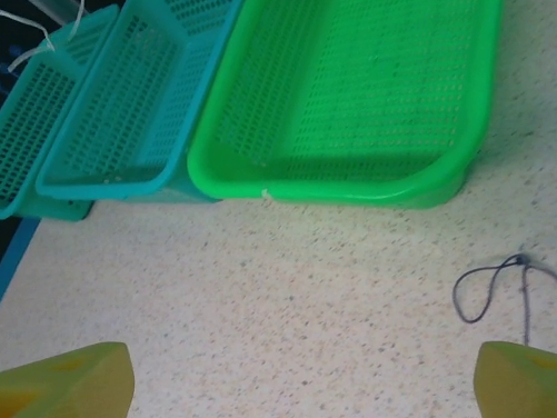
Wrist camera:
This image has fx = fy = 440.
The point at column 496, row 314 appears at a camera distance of 12 inches.
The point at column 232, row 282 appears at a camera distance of 17 inches.
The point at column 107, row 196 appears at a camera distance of 17 inches.
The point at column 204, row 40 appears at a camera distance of 26 inches.
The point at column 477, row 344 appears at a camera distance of 12 inches.
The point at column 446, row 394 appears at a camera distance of 12 inches.
